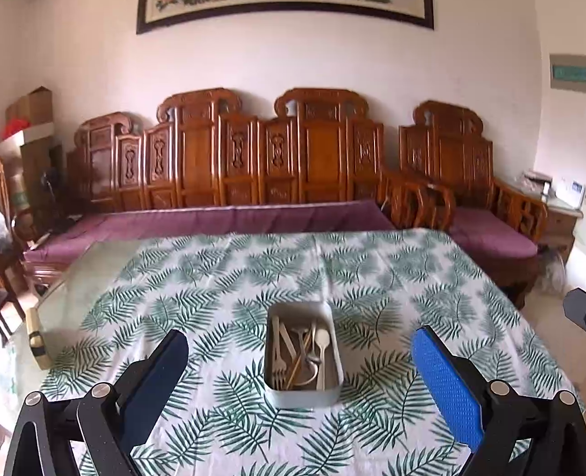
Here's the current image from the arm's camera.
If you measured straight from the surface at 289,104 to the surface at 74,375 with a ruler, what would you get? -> about 1.51m
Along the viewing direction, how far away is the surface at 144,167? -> about 1.48m
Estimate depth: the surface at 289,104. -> about 1.42m
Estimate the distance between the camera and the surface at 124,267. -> about 0.75m
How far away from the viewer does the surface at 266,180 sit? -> about 1.51m
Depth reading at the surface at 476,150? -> about 1.44m
